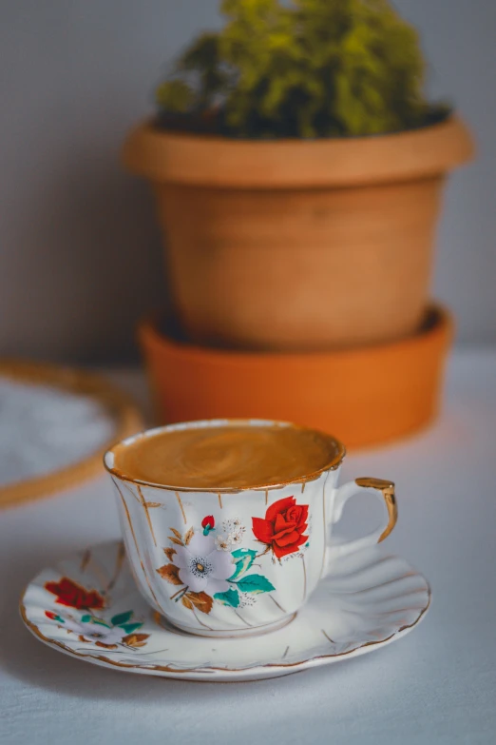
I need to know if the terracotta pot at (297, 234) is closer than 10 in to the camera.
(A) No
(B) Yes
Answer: A
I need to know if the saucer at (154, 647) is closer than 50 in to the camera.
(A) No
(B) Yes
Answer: B
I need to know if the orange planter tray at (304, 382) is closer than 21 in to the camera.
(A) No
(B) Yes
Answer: A
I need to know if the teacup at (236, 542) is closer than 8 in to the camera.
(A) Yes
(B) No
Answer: B
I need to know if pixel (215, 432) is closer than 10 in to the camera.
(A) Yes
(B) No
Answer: B
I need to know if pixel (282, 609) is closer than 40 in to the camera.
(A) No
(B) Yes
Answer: B
